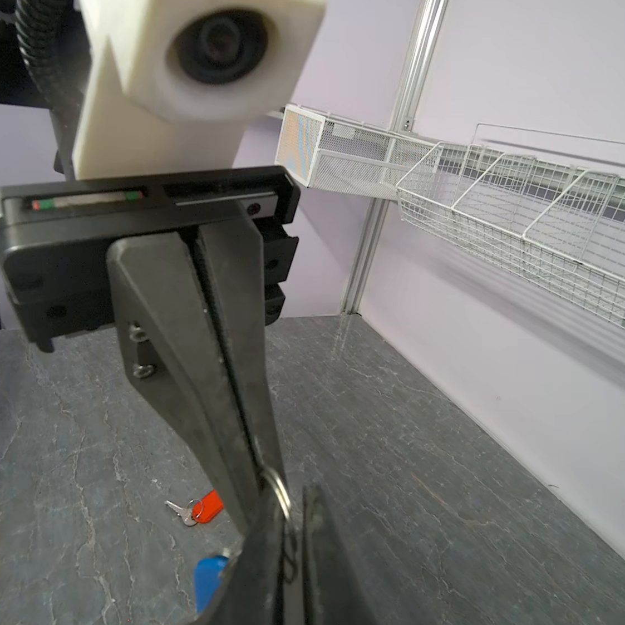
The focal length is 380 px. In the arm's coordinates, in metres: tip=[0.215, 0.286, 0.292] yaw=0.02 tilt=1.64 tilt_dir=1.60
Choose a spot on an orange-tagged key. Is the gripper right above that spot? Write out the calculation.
Orange-tagged key: at (206, 508)
Going straight down, the gripper lands: below the picture
Gap right in the picture ≈ -0.032 m
Gap up in the picture ≈ 0.214 m
Picture right, in the arm's axes = (cos(yaw), sin(yaw)) = (cos(0.02), sin(0.02)) = (1.000, 0.020)
Picture up, in the arm's axes = (-sin(yaw), cos(yaw)) = (-0.020, 1.000)
Move = gap right * picture right + gap up * picture up = -0.032 * (1.000, 0.020) + 0.214 * (-0.020, 1.000) = (-0.036, 0.213) m
Target = tip + move = (0.215, 0.286) + (-0.036, 0.213) = (0.179, 0.499) m
Length of the move = sqrt((-0.036)^2 + 0.213^2) = 0.216 m
Lined up (within 0.02 m)? 0.216 >= 0.02, so no
